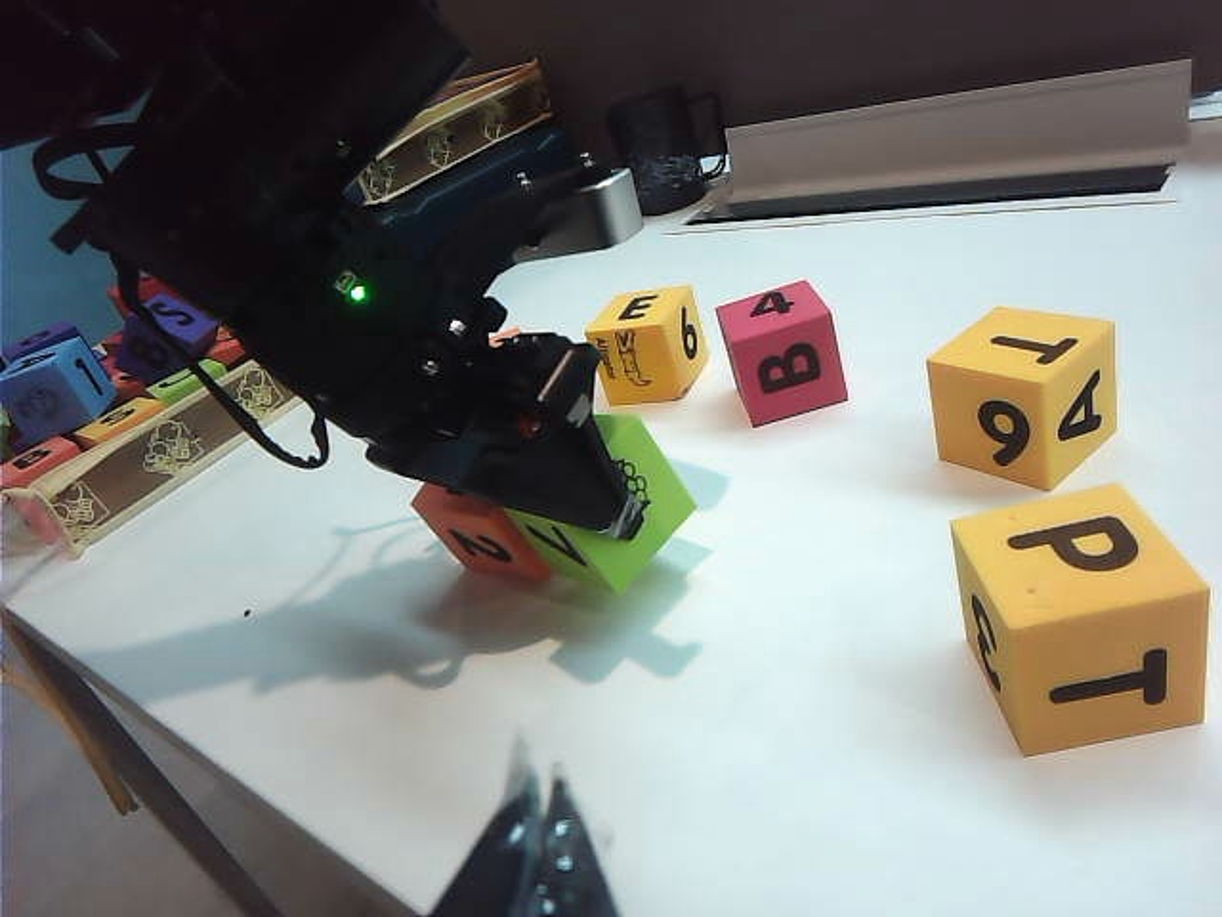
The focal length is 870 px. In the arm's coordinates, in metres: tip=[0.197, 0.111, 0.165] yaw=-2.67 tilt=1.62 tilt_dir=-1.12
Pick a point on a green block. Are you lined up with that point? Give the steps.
Green block: pixel (587, 554)
Going straight down, the gripper lands: below the image
Offset right in the image ≈ -0.039 m
Offset up in the image ≈ 0.208 m
Image right, in the arm's axes = (cos(yaw), sin(yaw)) = (cos(-2.67), sin(-2.67)) = (-0.891, -0.454)
Image up, in the arm's axes = (-sin(yaw), cos(yaw)) = (0.454, -0.891)
Move = offset right · image right + offset up · image up = -0.039 · (-0.891, -0.454) + 0.208 · (0.454, -0.891) = (0.129, -0.168) m
Target = tip + move = (0.197, 0.111) + (0.129, -0.168) = (0.326, -0.057) m
Length of the move = √(0.129² + (-0.168)²) = 0.212 m
Lined up (within 0.02 m)? 0.212 ≥ 0.02, so no
